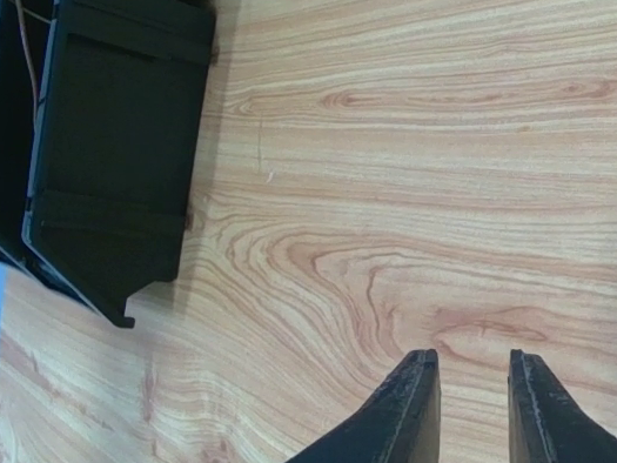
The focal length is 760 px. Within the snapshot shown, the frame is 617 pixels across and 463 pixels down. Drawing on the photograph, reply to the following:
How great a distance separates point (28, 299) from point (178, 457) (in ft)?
0.99

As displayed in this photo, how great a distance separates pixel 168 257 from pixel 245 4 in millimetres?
138

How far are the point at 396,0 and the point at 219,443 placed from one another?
0.721ft

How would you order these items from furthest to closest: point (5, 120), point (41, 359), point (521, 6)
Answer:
1. point (41, 359)
2. point (5, 120)
3. point (521, 6)

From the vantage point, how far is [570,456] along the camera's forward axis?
0.08m

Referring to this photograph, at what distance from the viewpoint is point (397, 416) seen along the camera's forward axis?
103 millimetres

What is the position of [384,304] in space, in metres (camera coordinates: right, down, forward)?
(0.029, 0.027, 0.283)

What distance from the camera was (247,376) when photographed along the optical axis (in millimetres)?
361

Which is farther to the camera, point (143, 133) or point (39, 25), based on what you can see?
point (39, 25)

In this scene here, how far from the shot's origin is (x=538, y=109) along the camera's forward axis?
9.10 inches

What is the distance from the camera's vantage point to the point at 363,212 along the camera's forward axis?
0.985 ft

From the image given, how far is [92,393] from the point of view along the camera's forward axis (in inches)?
20.52

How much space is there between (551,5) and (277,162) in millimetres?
161

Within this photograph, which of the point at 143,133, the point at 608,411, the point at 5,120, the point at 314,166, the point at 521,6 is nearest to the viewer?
the point at 608,411

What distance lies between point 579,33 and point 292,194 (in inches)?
6.25

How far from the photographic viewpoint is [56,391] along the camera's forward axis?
0.58 meters

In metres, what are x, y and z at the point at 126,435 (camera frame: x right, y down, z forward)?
(-0.103, 0.120, 0.467)

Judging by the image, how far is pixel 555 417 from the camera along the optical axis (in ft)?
0.32

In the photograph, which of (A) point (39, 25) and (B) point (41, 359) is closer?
(A) point (39, 25)

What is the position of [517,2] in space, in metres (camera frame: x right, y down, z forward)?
(0.069, -0.075, 0.244)

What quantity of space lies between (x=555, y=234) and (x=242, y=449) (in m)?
0.20

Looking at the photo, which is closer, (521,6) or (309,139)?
(521,6)

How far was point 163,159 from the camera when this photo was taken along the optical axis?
422 millimetres
